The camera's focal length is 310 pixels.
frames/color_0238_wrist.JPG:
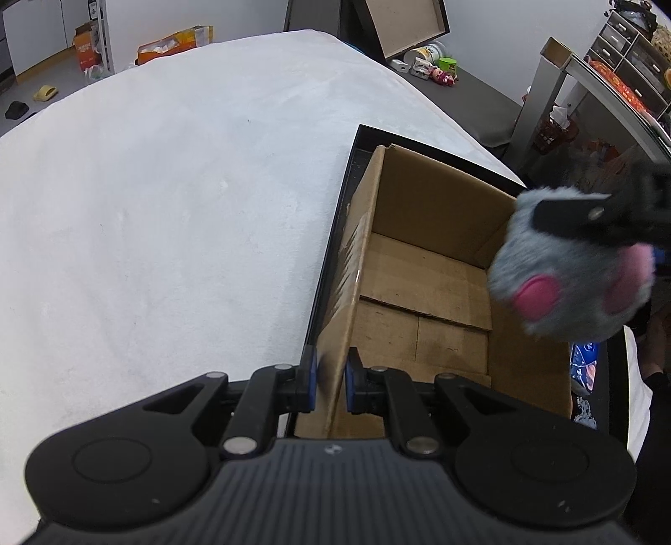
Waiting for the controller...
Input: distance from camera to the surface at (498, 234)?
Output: 9.1 inches.
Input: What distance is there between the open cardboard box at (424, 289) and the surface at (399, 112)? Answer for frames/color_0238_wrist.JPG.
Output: 11.4 inches.
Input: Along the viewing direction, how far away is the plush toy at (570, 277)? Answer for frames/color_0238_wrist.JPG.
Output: 3.7 inches.
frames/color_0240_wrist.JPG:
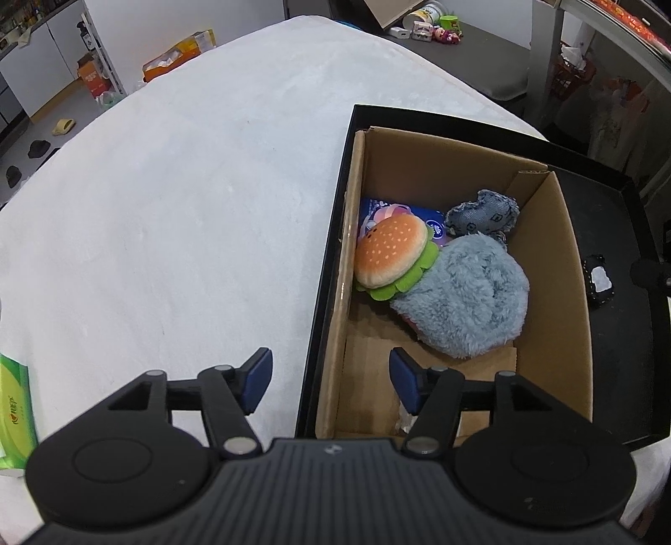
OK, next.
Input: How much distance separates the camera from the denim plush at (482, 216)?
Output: 8.4 inches.
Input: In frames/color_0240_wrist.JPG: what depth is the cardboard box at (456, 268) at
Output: 6.7 inches.
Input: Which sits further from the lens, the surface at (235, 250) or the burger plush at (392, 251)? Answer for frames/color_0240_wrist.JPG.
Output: The surface at (235, 250).
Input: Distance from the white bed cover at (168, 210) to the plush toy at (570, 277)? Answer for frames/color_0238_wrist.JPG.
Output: 11.5 inches.
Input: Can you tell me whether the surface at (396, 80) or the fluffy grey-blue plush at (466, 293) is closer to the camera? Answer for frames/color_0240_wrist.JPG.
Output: The fluffy grey-blue plush at (466, 293).
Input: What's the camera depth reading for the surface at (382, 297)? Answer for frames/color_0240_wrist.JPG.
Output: 7.5 inches.
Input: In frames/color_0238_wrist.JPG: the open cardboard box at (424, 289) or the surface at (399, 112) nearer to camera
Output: The open cardboard box at (424, 289).
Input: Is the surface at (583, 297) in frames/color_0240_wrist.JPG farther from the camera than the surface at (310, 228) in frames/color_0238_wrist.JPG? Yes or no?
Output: No.
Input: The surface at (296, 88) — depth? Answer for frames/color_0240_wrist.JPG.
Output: 14.3 inches.
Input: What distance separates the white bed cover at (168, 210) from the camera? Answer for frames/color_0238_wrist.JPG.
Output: 9.8 inches.
